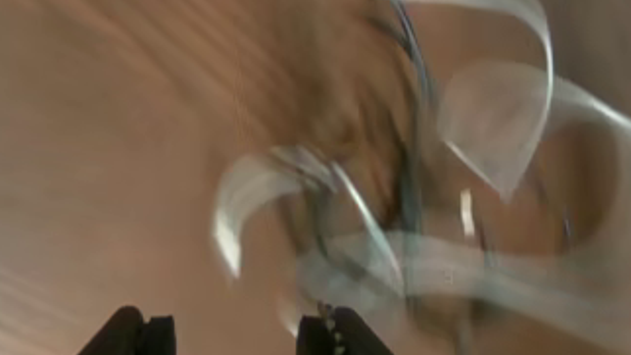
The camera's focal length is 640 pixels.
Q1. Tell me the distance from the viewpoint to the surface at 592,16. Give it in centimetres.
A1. 60.1 centimetres

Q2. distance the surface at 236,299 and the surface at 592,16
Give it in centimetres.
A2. 41.7 centimetres

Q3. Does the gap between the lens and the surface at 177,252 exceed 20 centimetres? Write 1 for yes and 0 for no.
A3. 1

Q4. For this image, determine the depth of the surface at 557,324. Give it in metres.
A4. 0.634 metres

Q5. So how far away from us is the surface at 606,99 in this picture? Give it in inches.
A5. 24.8 inches

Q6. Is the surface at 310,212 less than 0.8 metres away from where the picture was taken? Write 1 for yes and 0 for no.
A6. 1

